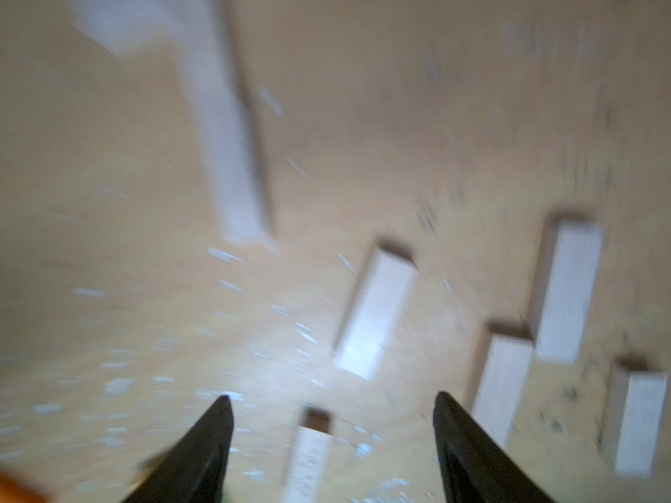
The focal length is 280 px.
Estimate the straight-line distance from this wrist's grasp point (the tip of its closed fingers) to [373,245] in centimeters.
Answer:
12.4

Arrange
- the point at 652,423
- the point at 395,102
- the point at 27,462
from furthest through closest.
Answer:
the point at 27,462 > the point at 652,423 > the point at 395,102

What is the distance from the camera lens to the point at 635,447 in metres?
0.210

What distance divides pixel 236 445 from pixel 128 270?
162 millimetres

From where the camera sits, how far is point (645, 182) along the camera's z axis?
0.191 meters

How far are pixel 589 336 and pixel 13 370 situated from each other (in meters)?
0.464

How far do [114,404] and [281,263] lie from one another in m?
0.190

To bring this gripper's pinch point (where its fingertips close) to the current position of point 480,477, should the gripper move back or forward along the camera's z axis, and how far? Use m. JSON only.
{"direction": "back", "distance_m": 0.026}

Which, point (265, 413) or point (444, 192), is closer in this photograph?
point (444, 192)

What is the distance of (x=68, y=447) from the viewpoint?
0.806 feet

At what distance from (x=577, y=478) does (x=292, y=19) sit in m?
0.384

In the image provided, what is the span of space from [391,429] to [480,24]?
27.5 centimetres

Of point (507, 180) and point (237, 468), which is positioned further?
point (237, 468)

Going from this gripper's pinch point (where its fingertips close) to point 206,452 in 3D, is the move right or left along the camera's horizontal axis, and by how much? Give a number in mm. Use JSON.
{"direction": "left", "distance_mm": 33}

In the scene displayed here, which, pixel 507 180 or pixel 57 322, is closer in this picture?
pixel 507 180

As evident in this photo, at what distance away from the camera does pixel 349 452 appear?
23.6cm

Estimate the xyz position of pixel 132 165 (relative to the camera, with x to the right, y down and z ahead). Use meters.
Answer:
(-0.148, -0.058, 0.199)

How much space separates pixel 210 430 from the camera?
0.260ft

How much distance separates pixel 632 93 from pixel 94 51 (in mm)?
354

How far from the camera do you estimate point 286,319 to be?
21.6 cm

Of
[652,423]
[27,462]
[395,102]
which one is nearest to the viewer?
[395,102]

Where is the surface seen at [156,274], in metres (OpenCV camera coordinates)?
(-0.139, 0.016, 0.213)

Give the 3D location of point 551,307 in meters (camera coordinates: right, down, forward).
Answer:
(0.146, 0.035, 0.196)

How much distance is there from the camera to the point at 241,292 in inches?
8.39

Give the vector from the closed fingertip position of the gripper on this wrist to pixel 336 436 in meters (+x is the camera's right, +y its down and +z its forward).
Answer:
(0.003, 0.093, 0.138)

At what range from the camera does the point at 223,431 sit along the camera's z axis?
0.289 ft

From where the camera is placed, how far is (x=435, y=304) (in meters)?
0.210
